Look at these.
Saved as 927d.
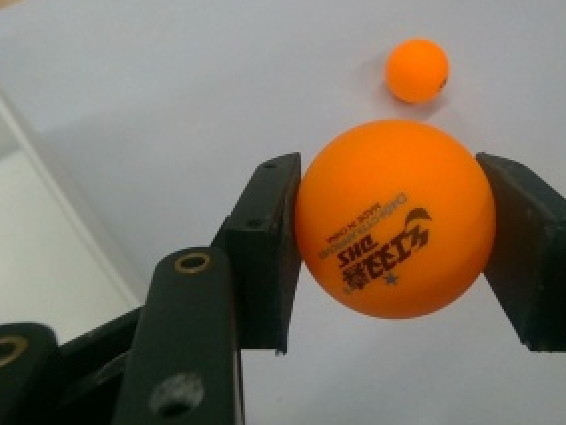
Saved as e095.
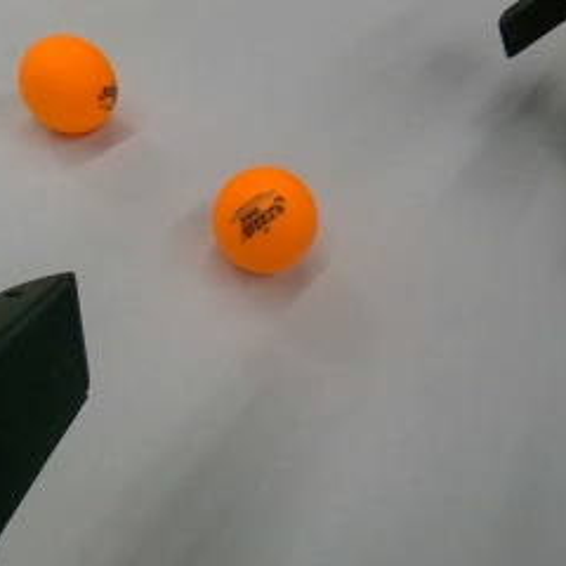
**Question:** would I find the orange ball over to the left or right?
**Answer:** left

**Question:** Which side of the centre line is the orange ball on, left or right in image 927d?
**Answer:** right

